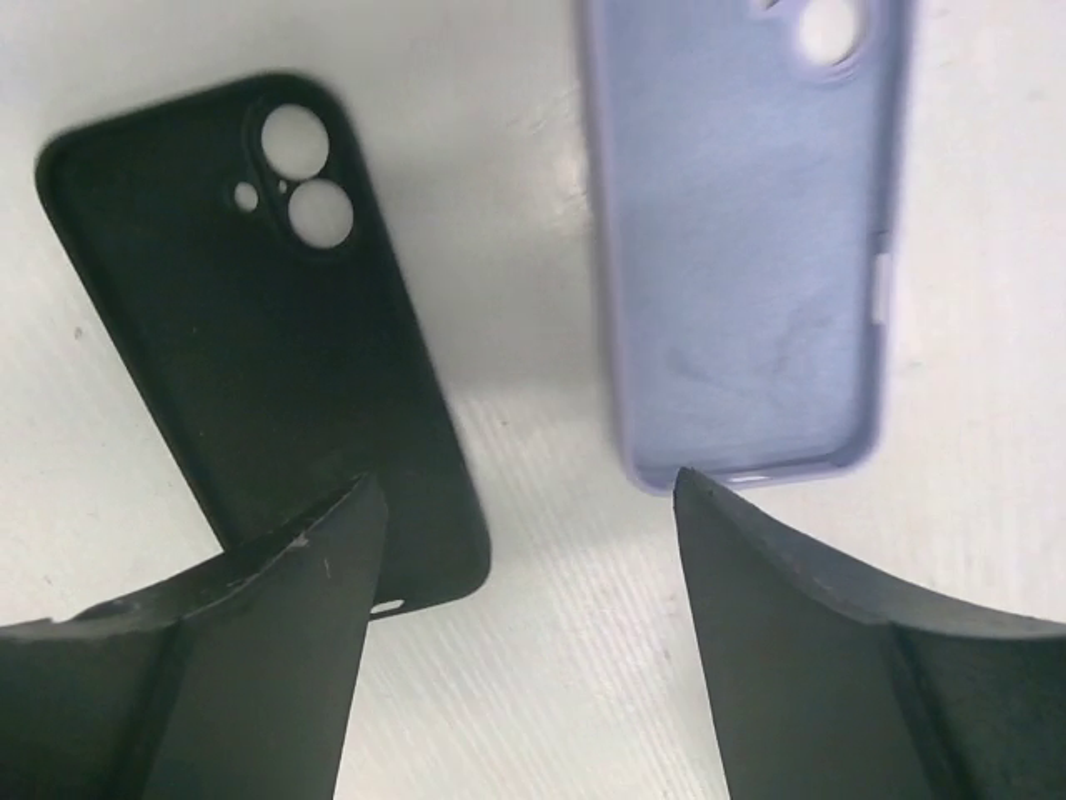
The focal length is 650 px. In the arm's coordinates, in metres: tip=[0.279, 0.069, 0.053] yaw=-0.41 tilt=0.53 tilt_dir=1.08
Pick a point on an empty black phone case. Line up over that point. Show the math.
Empty black phone case: at (252, 319)
Where the gripper would land: (523, 417)
Error right in the image ≈ -0.073 m
Error up in the image ≈ 0.030 m
Image right, in the arm's axes = (cos(yaw), sin(yaw)) = (cos(-0.41), sin(-0.41)) = (0.917, -0.399)
Image up, in the arm's axes = (-sin(yaw), cos(yaw)) = (0.399, 0.917)
Move = error right · image right + error up · image up = -0.073 · (0.917, -0.399) + 0.030 · (0.399, 0.917) = (-0.055, 0.057) m
New position = tip + move = (0.279, 0.069) + (-0.055, 0.057) = (0.224, 0.126) m
Length of the move = √((-0.055)² + 0.057²) = 0.079 m
Lined up before the move (within 0.02 m)? 0.079 ≥ 0.02, so no
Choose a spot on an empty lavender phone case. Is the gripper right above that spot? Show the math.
Empty lavender phone case: at (750, 234)
Where the gripper would land: (523, 417)
Error right in the image ≈ 0.059 m
Error up in the image ≈ 0.052 m
Image right, in the arm's axes = (cos(yaw), sin(yaw)) = (cos(-0.41), sin(-0.41)) = (0.917, -0.399)
Image up, in the arm's axes = (-sin(yaw), cos(yaw)) = (0.399, 0.917)
Move = error right · image right + error up · image up = 0.059 · (0.917, -0.399) + 0.052 · (0.399, 0.917) = (0.075, 0.024) m
New position = tip + move = (0.279, 0.069) + (0.075, 0.024) = (0.354, 0.093) m
Length of the move = √(0.075² + 0.024²) = 0.079 m
Lined up (within 0.02 m)? 0.079 ≥ 0.02, so no
